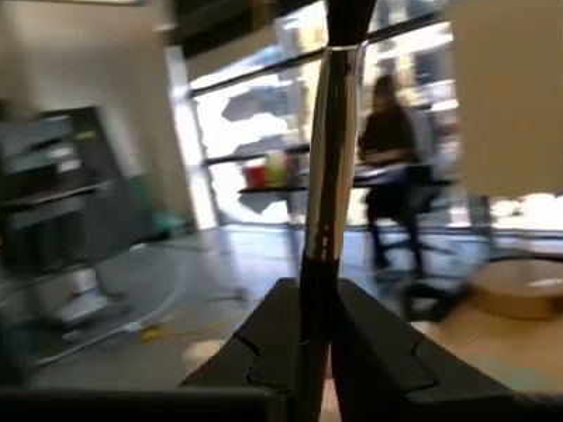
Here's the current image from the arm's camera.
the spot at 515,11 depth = 524 mm
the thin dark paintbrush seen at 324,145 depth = 83 mm
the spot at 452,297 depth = 662 mm
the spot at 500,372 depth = 498 mm
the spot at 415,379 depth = 61 mm
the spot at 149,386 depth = 2195 mm
